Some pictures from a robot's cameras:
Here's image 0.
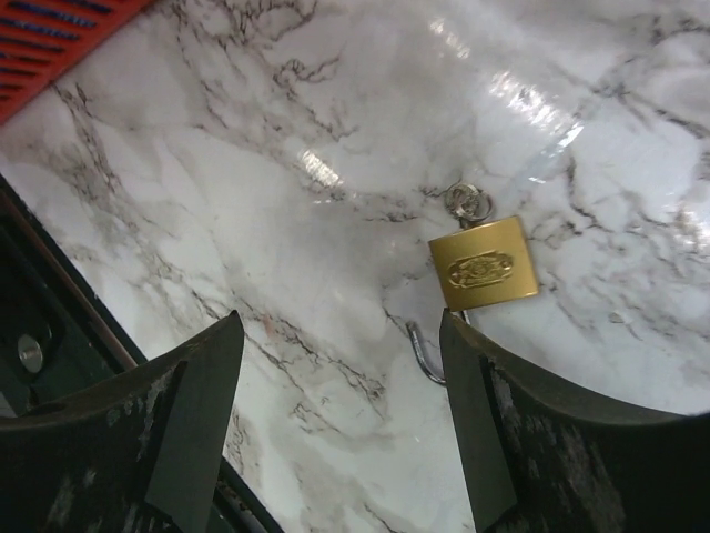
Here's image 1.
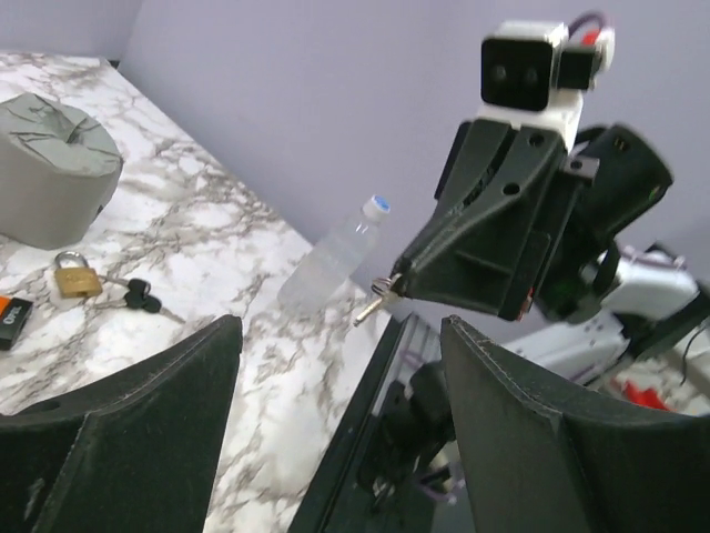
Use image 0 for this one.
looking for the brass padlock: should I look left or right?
right

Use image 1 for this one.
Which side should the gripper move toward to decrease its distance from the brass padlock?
left

